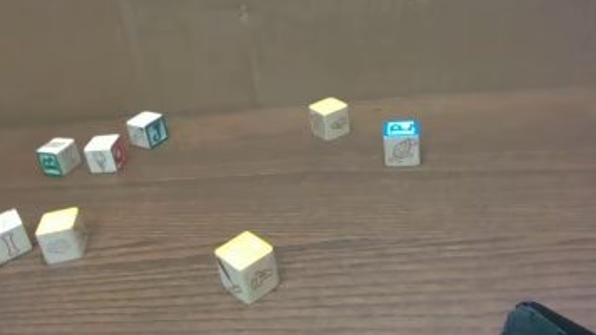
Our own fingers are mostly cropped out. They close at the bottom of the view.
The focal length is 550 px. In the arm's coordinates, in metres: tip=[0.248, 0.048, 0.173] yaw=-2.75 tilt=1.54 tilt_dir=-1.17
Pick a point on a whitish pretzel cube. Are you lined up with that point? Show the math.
Whitish pretzel cube: pixel (245, 253)
Where the gripper would land if it went straight down: below the picture
Gap right in the picture ~ -0.028 m
Gap up in the picture ~ 0.216 m
Picture right, in the arm's axes = (cos(yaw), sin(yaw)) = (cos(-2.75), sin(-2.75)) = (-0.924, -0.382)
Picture up, in the arm's axes = (-sin(yaw), cos(yaw)) = (0.382, -0.924)
Move = gap right * picture right + gap up * picture up = -0.028 * (-0.924, -0.382) + 0.216 * (0.382, -0.924) = (0.108, -0.189) m
New position = tip + move = (0.248, 0.048) + (0.108, -0.189) = (0.356, -0.141) m
Length of the move = sqrt(0.108**2 + (-0.189)**2) = 0.218 m
Lined up (within 0.02 m)? 0.218 >= 0.02, so no
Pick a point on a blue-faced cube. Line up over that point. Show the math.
Blue-faced cube: pixel (402, 129)
Where the gripper would land if it went straight down: below the picture
Gap right in the picture ~ 0.109 m
Gap up in the picture ~ 0.350 m
Picture right, in the arm's axes = (cos(yaw), sin(yaw)) = (cos(-2.75), sin(-2.75)) = (-0.924, -0.382)
Picture up, in the arm's axes = (-sin(yaw), cos(yaw)) = (0.382, -0.924)
Move = gap right * picture right + gap up * picture up = 0.109 * (-0.924, -0.382) + 0.350 * (0.382, -0.924) = (0.033, -0.365) m
New position = tip + move = (0.248, 0.048) + (0.033, -0.365) = (0.281, -0.317) m
Length of the move = sqrt(0.033**2 + (-0.365)**2) = 0.366 m
Lined up already (within 0.02 m)? 0.366 >= 0.02, so no
